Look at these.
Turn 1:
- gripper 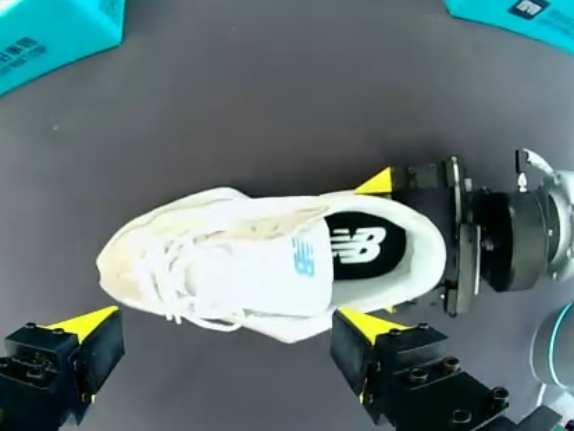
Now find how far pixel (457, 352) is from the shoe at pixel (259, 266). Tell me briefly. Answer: About 29.5 centimetres.
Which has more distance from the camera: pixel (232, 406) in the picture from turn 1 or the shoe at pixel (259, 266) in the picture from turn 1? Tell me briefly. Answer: Probably pixel (232, 406) in the picture from turn 1.
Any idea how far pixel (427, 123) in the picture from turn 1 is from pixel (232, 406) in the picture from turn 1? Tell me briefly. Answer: ~38.0 centimetres
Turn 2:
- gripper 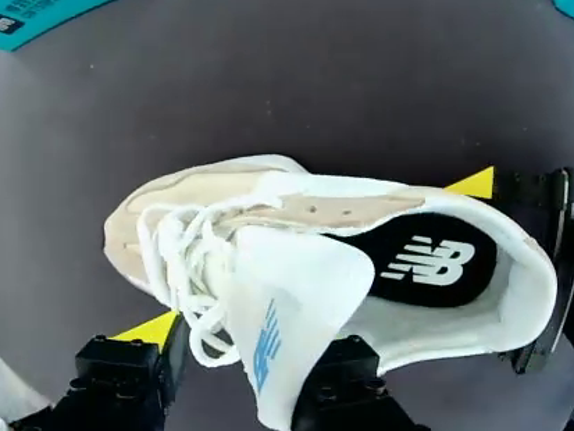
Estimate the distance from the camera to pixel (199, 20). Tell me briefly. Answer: About 21.2 centimetres.
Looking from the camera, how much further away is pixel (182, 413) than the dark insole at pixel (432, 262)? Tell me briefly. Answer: Roughly 9.7 centimetres farther from the camera.
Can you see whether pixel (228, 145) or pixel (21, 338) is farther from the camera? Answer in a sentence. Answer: Pixel (21, 338) is the farther one.
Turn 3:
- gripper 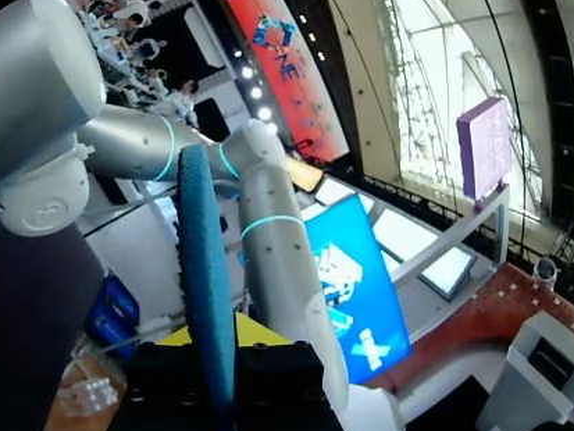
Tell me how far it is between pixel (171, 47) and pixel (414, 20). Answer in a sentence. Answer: That's roughly 540.7 centimetres.
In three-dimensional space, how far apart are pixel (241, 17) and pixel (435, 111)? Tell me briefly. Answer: Approximately 461.4 centimetres.
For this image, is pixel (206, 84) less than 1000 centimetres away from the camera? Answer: Yes.
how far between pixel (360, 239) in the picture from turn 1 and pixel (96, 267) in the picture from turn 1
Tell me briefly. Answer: roughly 28.1 centimetres
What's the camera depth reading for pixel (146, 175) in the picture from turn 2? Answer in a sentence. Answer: It's 23.9 centimetres away.
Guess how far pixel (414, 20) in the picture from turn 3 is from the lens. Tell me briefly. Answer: Approximately 471.5 centimetres.
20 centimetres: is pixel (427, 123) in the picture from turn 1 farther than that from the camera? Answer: Yes.
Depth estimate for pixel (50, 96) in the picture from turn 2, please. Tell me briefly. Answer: 25.5 centimetres from the camera.
